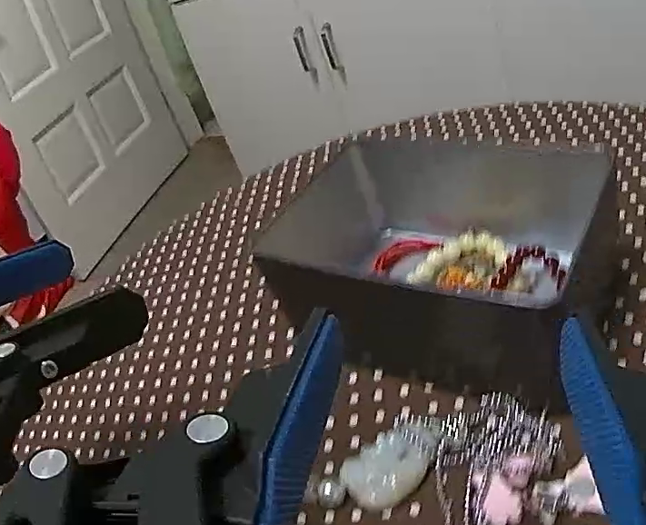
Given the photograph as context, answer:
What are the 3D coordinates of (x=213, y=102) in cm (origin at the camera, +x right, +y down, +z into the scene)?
(-27.6, -38.0, 132.9)

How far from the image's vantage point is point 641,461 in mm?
69

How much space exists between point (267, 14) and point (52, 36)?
43.38 inches

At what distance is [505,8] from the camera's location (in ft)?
2.617

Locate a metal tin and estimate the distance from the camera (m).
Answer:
(450,320), 0.196 m

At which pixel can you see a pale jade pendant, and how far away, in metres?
[391, 469], 0.209 metres

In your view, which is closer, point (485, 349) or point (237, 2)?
point (485, 349)

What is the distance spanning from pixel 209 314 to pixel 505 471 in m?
0.203

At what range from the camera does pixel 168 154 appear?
2.279 metres

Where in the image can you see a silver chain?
(495, 438)

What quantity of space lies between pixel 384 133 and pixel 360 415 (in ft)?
0.816

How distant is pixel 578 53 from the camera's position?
78.1 cm

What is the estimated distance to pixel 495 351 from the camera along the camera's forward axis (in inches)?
7.68

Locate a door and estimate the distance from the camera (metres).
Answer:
(24, 27), 1.597 metres

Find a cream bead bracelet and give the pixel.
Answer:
[460, 261]

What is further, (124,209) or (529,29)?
(124,209)

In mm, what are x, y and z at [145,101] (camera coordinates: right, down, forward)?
(-739, -618, 2150)

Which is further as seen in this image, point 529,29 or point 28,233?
point 28,233

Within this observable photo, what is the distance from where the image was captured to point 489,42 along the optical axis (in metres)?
0.853

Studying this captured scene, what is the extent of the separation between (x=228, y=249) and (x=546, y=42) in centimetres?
68.0

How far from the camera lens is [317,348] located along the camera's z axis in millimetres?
106

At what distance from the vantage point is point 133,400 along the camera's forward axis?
0.990ft
